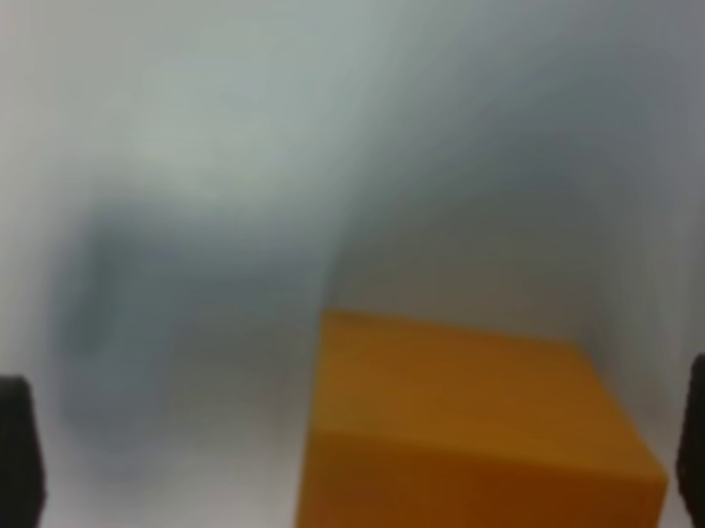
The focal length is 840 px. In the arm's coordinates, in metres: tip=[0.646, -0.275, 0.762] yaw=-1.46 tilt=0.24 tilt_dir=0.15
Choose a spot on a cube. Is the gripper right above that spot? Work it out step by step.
Cube: at (473, 430)
Going straight down, the gripper lands at: (350, 414)
Gap right in the picture ≈ 0.015 m
Gap up in the picture ≈ 0.002 m
Picture right, in the arm's axes = (cos(yaw), sin(yaw)) = (cos(-1.46), sin(-1.46)) = (0.111, -0.994)
Picture up, in the arm's axes = (-sin(yaw), cos(yaw)) = (0.994, 0.111)
Move = gap right × picture right + gap up × picture up = 0.015 × (0.111, -0.994) + 0.002 × (0.994, 0.111) = (0.004, -0.015) m
Target = tip + move = (0.646, -0.275) + (0.004, -0.015) = (0.650, -0.290) m
Distance to move = √(0.004² + (-0.015)²) = 0.016 m
Lined up (within 0.02 m)? 0.016 < 0.02, so yes
